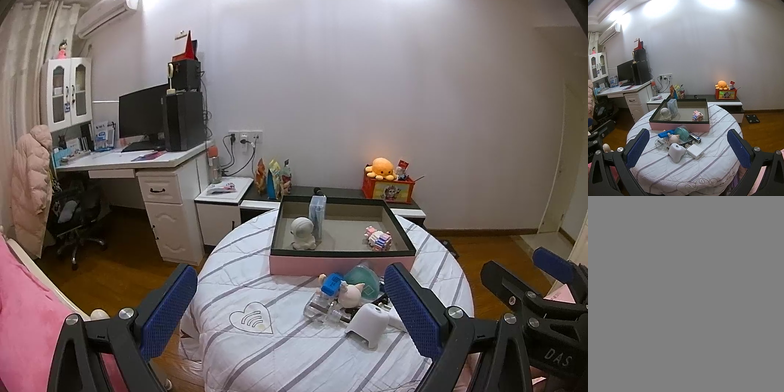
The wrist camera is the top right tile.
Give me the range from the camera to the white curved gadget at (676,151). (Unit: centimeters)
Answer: 25.7 cm.
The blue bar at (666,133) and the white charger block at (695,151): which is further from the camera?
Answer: The blue bar.
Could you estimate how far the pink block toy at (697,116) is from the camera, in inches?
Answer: 16.1 in.
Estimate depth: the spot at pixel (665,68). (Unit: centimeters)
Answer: 152.4 cm.
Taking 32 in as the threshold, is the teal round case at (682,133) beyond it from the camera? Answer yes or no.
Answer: No.
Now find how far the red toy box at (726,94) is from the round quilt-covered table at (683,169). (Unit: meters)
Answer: 1.268 m.
